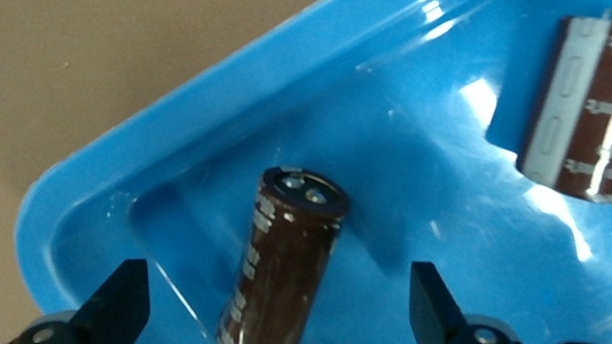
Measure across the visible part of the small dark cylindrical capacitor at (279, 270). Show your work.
Actual size ≈ 2.5 cm
Edge pixels: (242, 260), (319, 282)
Apparent size = √((319 - 242)² + (282 - 260)²) = 80 px
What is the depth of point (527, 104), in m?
0.139
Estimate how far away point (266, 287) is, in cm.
13.3
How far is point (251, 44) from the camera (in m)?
0.114
